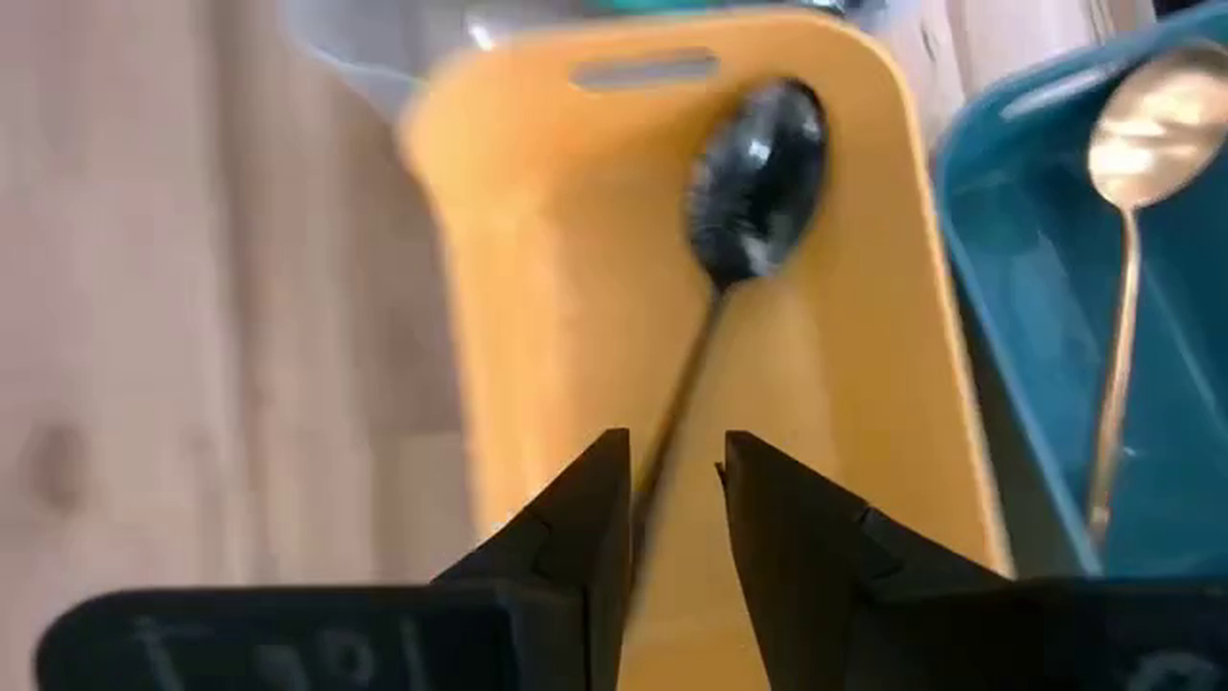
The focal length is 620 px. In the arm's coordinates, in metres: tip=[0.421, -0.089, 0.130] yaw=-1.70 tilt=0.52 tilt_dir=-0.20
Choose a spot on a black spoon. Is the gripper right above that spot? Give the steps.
Black spoon: at (755, 158)
Spot straight below the gripper: (640, 446)
Error right in the picture ≈ 0.034 m
Error up in the picture ≈ 0.092 m
Picture right, in the arm's axes = (cos(yaw), sin(yaw)) = (cos(-1.70), sin(-1.70)) = (-0.129, -0.992)
Picture up, in the arm's axes = (-sin(yaw), cos(yaw)) = (0.992, -0.129)
Move = error right × picture right + error up × picture up = 0.034 × (-0.129, -0.992) + 0.092 × (0.992, -0.129) = (0.087, -0.046) m
Goal = tip + move = (0.421, -0.089) + (0.087, -0.046) = (0.508, -0.135) m
Length of the move = √(0.087² + (-0.046)²) = 0.098 m
Lined up (within 0.02 m)? 0.098 ≥ 0.02, so no
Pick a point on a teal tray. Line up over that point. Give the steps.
Teal tray: at (1029, 288)
Spot straight below the gripper: (640, 446)
Error right in the picture ≈ 0.159 m
Error up in the picture ≈ 0.064 m
Picture right, in the arm's axes = (cos(yaw), sin(yaw)) = (cos(-1.70), sin(-1.70)) = (-0.129, -0.992)
Picture up, in the arm's axes = (-sin(yaw), cos(yaw)) = (0.992, -0.129)
Move = error right × picture right + error up × picture up = 0.159 × (-0.129, -0.992) + 0.064 × (0.992, -0.129) = (0.043, -0.166) m
Goal = tip + move = (0.421, -0.089) + (0.043, -0.166) = (0.464, -0.255) m
Length of the move = √(0.043² + (-0.166)²) = 0.171 m
Lined up before the move (within 0.02 m)? 0.171 ≥ 0.02, so no
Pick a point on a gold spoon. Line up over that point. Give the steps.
Gold spoon: at (1133, 133)
Spot straight below the gripper: (640, 446)
Error right in the picture ≈ 0.162 m
Error up in the picture ≈ 0.104 m
Picture right, in the arm's axes = (cos(yaw), sin(yaw)) = (cos(-1.70), sin(-1.70)) = (-0.129, -0.992)
Picture up, in the arm's axes = (-sin(yaw), cos(yaw)) = (0.992, -0.129)
Move = error right × picture right + error up × picture up = 0.162 × (-0.129, -0.992) + 0.104 × (0.992, -0.129) = (0.082, -0.174) m
Goal = tip + move = (0.421, -0.089) + (0.082, -0.174) = (0.503, -0.263) m
Length of the move = √(0.082² + (-0.174)²) = 0.192 m
Lined up before the move (within 0.02 m)? 0.192 ≥ 0.02, so no
